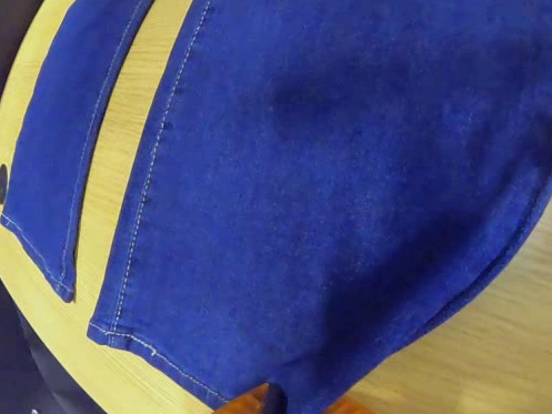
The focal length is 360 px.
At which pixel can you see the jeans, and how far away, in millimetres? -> [355, 131], 115 millimetres
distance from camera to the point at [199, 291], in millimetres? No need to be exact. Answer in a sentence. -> In this image, the depth of the point at [199, 291] is roughly 149 millimetres.
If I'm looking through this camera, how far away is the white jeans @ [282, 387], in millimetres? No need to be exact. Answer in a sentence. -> I don't see any white jeans in this image.
